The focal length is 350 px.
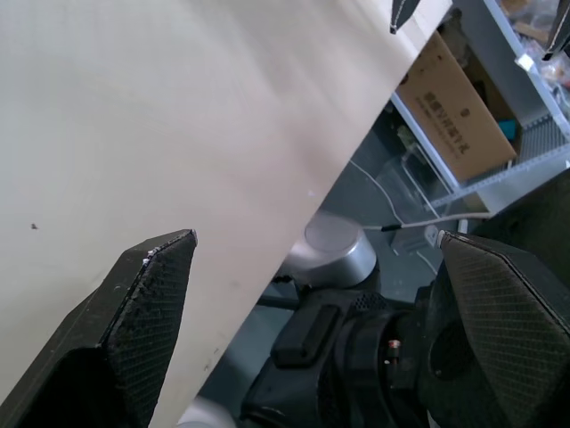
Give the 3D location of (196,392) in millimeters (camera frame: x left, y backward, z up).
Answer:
(31, -120, -62)

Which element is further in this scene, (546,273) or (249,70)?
(249,70)

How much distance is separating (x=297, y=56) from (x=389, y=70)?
0.138 m

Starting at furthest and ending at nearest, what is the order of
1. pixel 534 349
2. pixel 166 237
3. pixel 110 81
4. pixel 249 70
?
pixel 249 70 > pixel 110 81 > pixel 166 237 > pixel 534 349

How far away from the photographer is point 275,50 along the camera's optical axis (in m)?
0.225

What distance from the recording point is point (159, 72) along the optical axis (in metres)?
0.159

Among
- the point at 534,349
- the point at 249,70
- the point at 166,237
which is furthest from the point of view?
the point at 249,70

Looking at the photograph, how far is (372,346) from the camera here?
0.235 m

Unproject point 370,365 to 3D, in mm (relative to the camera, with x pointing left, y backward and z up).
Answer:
(-54, -227, -99)

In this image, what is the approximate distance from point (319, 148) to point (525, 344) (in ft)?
0.549

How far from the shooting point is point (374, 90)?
0.299 m

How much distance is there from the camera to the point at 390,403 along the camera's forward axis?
212 mm

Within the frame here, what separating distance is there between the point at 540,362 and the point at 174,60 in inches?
6.95

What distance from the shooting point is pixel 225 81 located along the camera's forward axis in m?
0.185

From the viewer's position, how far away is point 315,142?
0.716ft

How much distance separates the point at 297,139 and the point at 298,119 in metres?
0.016

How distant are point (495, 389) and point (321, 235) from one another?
1.015 ft

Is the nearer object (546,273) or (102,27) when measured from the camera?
(546,273)

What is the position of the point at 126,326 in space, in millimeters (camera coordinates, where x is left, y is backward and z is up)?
(29, -62, -20)

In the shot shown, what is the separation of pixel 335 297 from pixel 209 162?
197 millimetres

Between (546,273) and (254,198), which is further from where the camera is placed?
(254,198)

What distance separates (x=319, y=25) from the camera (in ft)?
0.906

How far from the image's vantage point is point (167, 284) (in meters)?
0.079
